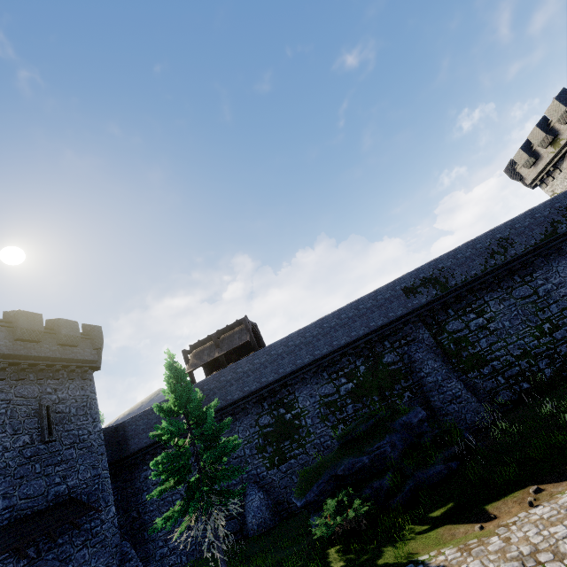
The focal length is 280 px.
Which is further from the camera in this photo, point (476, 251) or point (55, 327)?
point (476, 251)

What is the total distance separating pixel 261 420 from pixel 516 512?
15384 millimetres

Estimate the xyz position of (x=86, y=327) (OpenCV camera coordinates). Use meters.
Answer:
(-14.97, 3.33, 21.53)

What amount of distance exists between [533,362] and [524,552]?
1509 cm

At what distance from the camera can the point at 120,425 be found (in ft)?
74.8

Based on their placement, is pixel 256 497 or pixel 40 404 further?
pixel 256 497

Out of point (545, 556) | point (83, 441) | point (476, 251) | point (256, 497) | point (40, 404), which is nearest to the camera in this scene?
point (545, 556)

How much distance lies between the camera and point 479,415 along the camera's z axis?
16500 mm

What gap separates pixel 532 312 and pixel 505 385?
17.4 ft

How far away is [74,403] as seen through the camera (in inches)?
714

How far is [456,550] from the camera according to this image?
7961 millimetres

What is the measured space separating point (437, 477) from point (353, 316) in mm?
10730

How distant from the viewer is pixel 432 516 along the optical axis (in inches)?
407

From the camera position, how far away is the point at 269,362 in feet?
70.7

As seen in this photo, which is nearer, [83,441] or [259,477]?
[83,441]

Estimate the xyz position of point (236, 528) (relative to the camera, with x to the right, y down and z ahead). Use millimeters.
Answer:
(-3197, 16525, 19125)

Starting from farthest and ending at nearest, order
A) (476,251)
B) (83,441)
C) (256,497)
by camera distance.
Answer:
1. (476,251)
2. (256,497)
3. (83,441)

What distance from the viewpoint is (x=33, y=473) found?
14312 mm

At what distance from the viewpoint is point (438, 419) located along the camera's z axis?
17.9m

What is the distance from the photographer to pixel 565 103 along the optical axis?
70.4 feet

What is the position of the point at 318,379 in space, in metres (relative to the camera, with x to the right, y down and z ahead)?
(2.57, 7.06, 20.81)

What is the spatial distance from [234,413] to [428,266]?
18.2 m

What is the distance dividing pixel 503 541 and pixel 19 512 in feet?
63.1
